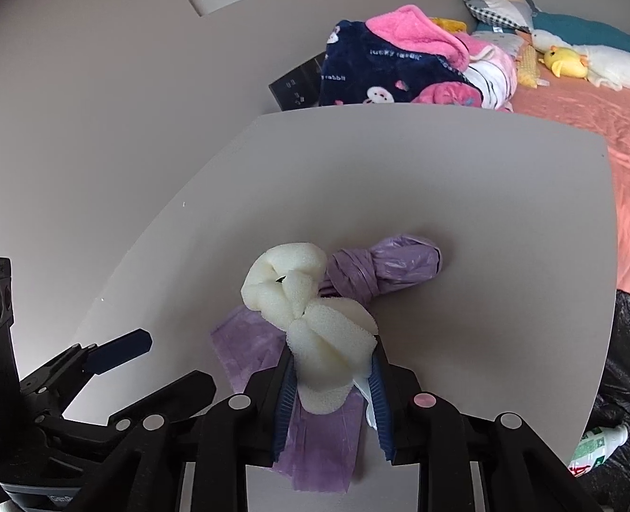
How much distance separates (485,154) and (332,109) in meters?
0.221

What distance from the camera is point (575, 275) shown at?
0.106 meters

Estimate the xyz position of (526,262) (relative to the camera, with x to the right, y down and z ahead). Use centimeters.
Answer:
(11.3, 0.2, 12.5)

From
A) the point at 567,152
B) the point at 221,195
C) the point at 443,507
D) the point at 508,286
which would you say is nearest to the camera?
the point at 443,507

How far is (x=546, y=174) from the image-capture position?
14.9 centimetres

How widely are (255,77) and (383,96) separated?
0.721ft

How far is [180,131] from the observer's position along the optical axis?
14.71 inches

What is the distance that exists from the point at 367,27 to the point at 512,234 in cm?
44.5

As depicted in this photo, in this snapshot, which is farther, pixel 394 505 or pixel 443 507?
pixel 394 505

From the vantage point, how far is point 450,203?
17.1 centimetres

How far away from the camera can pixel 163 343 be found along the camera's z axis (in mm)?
209

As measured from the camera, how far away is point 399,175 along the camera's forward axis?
0.208 metres

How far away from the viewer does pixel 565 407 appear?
7.6 cm

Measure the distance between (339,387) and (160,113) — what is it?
42.2 cm

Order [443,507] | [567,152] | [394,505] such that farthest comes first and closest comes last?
[567,152] → [394,505] → [443,507]

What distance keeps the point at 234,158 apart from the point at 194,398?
0.333 metres

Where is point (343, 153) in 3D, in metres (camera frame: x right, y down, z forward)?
(0.025, -0.097, 0.260)

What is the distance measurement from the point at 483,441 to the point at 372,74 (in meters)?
0.487

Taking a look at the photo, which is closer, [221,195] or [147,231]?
[221,195]

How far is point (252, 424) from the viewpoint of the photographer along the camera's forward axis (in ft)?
0.229

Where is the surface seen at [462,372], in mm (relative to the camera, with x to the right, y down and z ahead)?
(66, 52, 110)

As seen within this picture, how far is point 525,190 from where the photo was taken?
151mm

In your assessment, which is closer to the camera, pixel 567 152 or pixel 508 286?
pixel 508 286
